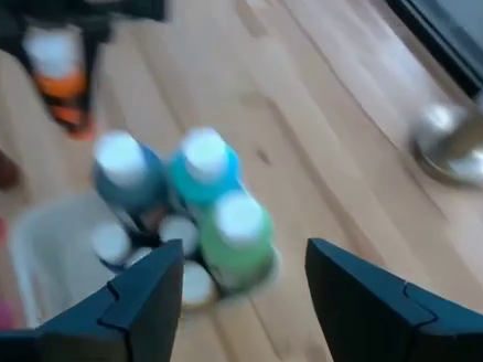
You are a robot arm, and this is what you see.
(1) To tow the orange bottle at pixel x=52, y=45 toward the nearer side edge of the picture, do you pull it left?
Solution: yes
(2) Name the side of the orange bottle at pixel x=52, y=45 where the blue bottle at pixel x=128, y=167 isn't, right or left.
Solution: left
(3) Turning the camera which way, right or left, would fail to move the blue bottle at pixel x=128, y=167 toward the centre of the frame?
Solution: right
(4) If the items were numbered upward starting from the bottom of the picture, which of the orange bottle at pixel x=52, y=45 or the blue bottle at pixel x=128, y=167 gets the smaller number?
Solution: the blue bottle
